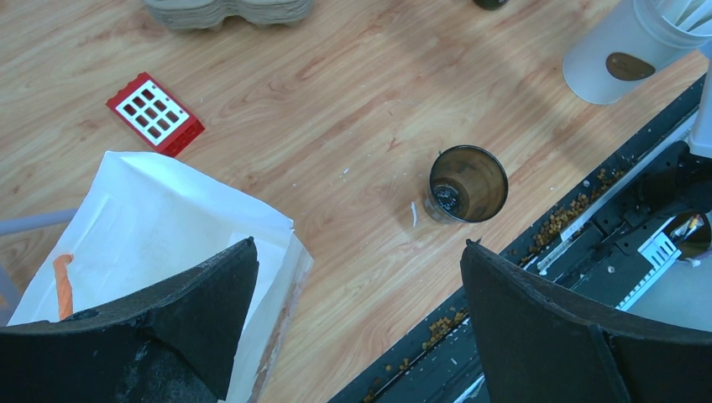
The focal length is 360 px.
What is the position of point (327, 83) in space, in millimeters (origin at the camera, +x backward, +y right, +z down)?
(-512, -49, -172)

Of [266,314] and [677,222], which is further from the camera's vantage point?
[677,222]

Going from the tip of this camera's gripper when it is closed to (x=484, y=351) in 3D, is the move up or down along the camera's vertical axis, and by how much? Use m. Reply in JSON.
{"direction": "down", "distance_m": 0.032}

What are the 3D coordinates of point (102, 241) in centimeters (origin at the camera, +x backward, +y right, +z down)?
(-20.0, -14.5, 2.0)

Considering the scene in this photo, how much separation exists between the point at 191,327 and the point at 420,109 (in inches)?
18.66

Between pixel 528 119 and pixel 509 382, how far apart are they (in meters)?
0.503

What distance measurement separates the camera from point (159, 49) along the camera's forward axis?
1.645 feet

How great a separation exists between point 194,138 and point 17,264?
0.824 feet

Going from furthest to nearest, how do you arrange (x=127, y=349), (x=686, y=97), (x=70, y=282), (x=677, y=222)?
(x=686, y=97)
(x=677, y=222)
(x=70, y=282)
(x=127, y=349)

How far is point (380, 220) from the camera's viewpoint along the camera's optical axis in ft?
1.565

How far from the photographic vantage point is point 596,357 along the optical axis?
0.213ft

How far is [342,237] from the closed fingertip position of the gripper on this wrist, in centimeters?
32.1

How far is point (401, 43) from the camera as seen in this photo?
0.537 m

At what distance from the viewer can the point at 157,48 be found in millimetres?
501

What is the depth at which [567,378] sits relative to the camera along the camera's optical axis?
7.4 centimetres

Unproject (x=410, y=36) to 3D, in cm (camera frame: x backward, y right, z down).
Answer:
(-54.1, 7.2, -25.2)

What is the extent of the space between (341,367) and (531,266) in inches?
10.96

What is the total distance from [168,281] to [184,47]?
0.512 m

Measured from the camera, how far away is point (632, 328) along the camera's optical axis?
66mm

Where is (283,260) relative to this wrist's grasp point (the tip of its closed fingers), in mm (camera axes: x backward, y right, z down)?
(-47, -41, 13)

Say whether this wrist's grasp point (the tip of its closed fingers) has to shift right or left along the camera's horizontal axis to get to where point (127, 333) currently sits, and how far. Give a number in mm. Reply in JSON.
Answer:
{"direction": "left", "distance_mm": 41}

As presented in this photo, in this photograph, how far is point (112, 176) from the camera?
200 millimetres

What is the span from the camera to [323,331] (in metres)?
0.442

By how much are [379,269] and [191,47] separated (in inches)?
15.89

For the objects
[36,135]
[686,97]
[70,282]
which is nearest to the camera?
[70,282]

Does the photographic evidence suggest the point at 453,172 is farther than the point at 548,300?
Yes

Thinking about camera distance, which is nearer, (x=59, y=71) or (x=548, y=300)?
(x=548, y=300)
